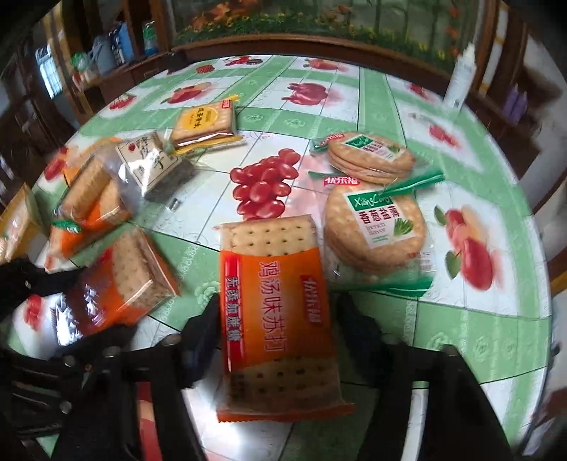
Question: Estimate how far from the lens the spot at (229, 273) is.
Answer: Around 10.9 cm.

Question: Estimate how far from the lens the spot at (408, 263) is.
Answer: Around 11.7 cm.

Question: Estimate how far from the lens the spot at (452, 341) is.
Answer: Around 10.1 cm.

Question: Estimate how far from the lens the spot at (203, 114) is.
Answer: Around 19.6 cm.

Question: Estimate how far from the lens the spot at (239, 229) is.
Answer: Around 12.5 cm.

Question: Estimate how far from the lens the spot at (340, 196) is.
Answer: Around 13.9 cm.

